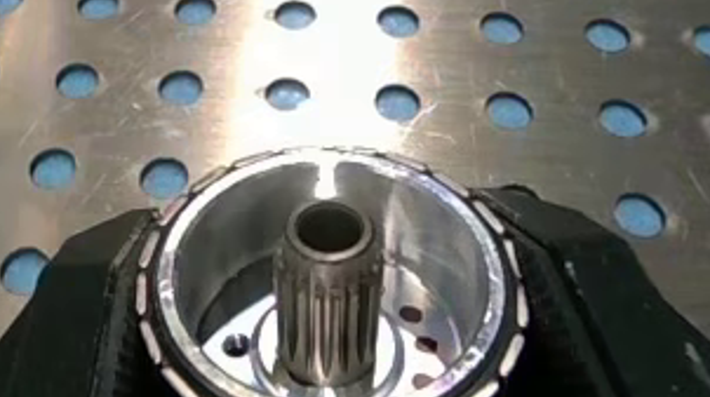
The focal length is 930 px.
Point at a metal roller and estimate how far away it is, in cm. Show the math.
Location: (330, 334)
Edge pixels: (168, 394), (522, 318)
Apparent size = √((522 − 168)² + (394 − 318)²) = 362 px
Actual size ≈ 3.4 cm
Distance from the camera = focal length × actual size ÷ apparent size = 930 × 3.4 ÷ 362 = 8.7 cm
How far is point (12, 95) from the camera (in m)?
0.142
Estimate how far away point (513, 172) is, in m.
0.130
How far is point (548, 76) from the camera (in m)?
0.141
